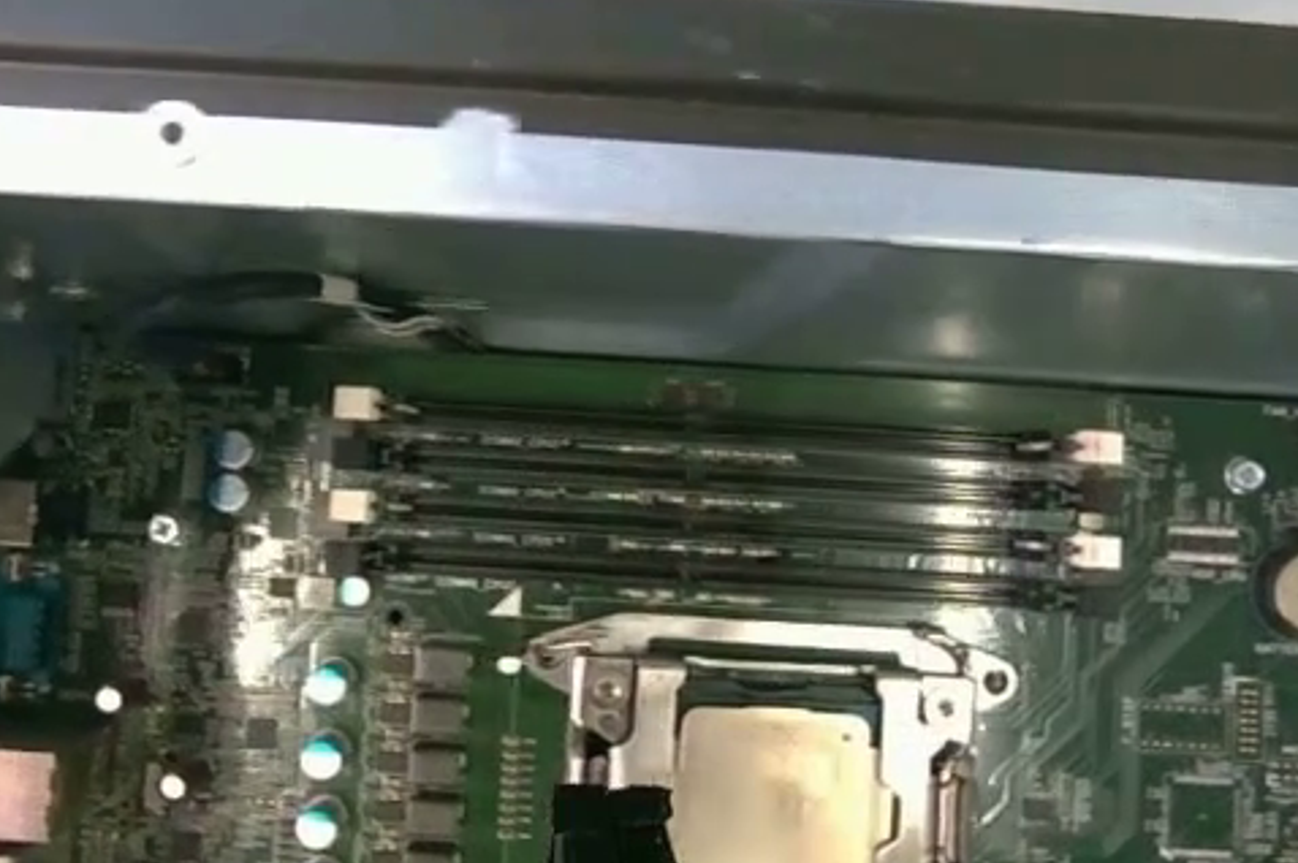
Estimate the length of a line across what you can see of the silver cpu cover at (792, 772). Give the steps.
Physical span ≈ 8.1 cm
Opposite edges: (570, 760), (966, 782)
Apparent span = √((966 − 570)² + (782 − 760)²) = 397 px
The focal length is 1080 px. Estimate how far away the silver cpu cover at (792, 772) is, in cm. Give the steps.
Distance from the camera = focal length × physical span ÷ apparent span = 1080 × 8.1 ÷ 397 = 22.0 cm
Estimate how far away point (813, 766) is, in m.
0.216
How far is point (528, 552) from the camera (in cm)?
22.5
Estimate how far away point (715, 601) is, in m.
0.225
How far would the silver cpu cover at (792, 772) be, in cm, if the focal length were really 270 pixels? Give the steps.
Distance from the camera = focal length × physical span ÷ apparent span = 270 × 8.1 ÷ 397 = 5.5 cm
